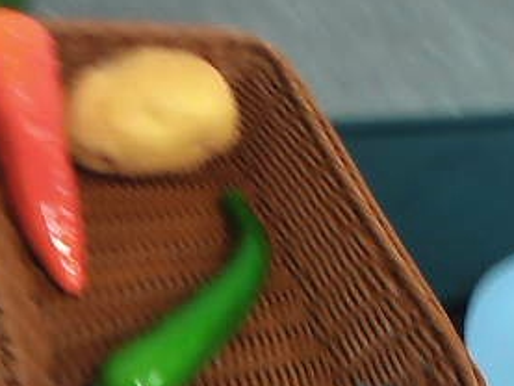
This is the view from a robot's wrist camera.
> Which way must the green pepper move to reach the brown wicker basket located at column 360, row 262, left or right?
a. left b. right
b
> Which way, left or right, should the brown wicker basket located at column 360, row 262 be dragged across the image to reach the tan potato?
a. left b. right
a
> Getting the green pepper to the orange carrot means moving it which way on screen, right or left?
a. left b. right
a
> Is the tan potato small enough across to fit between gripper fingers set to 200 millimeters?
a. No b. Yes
b
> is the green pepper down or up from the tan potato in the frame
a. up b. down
b
